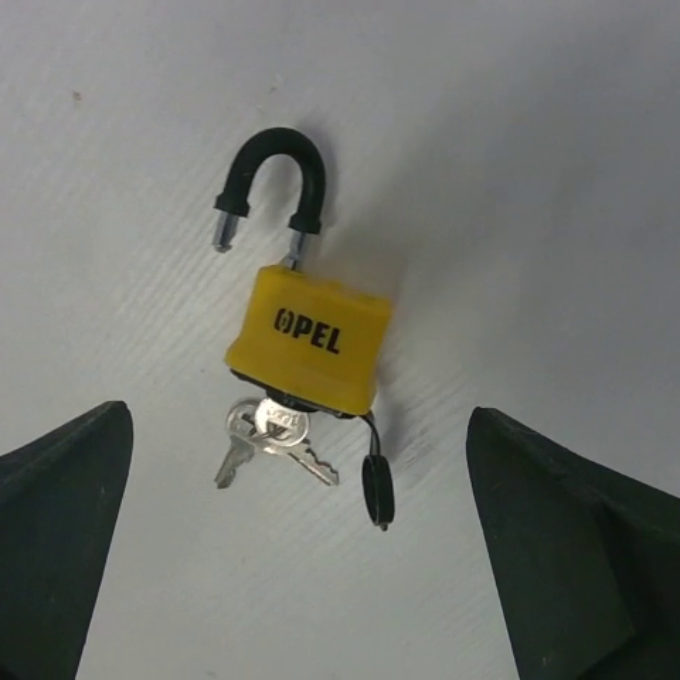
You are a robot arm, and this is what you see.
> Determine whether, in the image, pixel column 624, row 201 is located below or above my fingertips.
In the image, pixel column 624, row 201 is above the fingertips.
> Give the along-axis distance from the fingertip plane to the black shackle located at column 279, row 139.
Roughly 3.1 inches ahead of the tips.
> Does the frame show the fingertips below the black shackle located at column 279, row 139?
Yes.
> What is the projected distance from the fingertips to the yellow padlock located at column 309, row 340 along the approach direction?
Still 1.5 inches.
